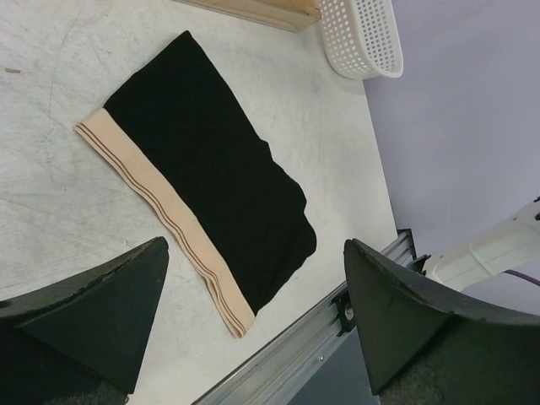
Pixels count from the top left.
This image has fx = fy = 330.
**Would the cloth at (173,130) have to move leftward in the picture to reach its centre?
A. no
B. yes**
A

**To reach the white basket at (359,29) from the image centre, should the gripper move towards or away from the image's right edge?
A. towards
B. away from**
A

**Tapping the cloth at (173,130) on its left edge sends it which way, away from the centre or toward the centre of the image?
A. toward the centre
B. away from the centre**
A

